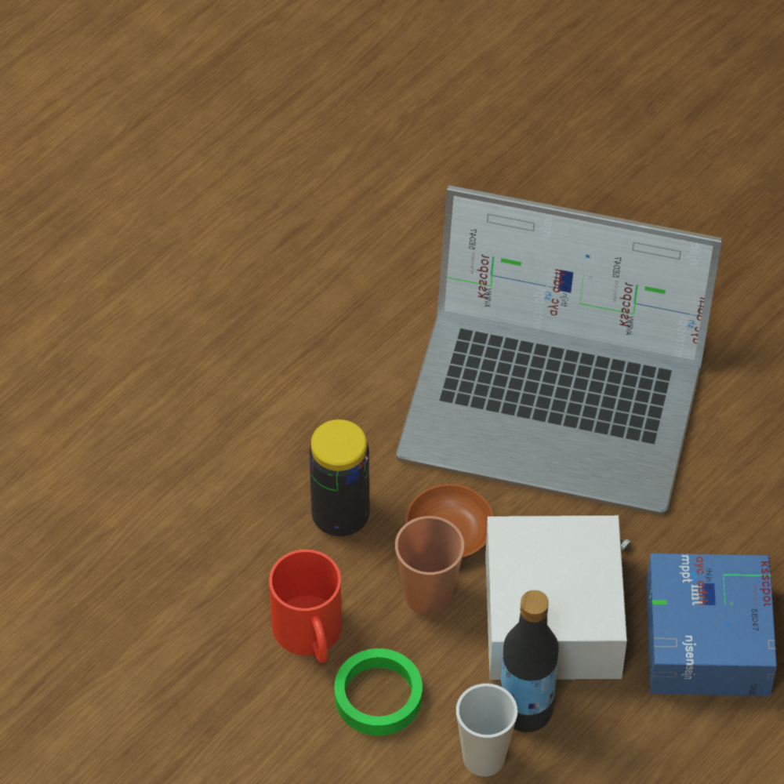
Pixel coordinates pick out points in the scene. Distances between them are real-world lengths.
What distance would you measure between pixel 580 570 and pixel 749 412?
0.362 m

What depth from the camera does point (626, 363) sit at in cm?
349.8

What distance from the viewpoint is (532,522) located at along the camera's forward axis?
3.278 m

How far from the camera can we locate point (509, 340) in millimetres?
3517

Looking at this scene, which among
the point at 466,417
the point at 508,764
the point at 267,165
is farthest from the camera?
the point at 267,165

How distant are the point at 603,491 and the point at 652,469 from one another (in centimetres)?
6.8

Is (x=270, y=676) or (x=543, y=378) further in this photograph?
(x=543, y=378)

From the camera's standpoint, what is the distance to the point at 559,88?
376.9cm

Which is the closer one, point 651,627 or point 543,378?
point 651,627

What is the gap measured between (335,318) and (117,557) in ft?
1.403

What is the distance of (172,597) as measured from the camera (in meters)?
3.320

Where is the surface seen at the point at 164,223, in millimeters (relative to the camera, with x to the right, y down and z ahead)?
(-287, -213, 3639)

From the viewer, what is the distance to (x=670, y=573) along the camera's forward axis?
3.260 m

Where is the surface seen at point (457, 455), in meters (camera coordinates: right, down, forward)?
(0.078, 0.076, 3.420)

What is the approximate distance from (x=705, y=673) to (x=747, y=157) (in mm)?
796

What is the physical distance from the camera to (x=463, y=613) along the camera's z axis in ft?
10.854

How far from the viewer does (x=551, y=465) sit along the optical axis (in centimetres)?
341.2
